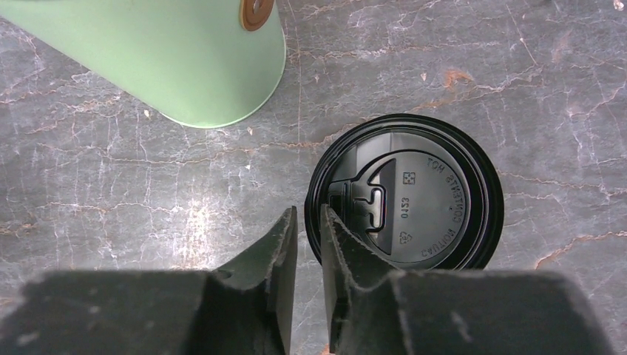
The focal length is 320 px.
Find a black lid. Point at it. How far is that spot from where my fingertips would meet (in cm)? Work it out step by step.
Where the fingertips would meet: pixel (308, 214), depth ≈ 15.0 cm
Black lid: pixel (406, 177), depth ≈ 15.9 cm
Forward = object depth − fingertip depth = 15.9 − 15.0 = 0.9 cm
Right of the fingertips ≈ 4.8 cm
Down from the fingertips ≈ -1.7 cm
Straight-line distance = √(forward² + right² + down²) = √(0.9² + 4.8² + (-1.7)²) = 5.2 cm
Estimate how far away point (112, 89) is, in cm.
22.0
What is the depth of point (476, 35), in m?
0.22
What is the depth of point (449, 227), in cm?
15.5
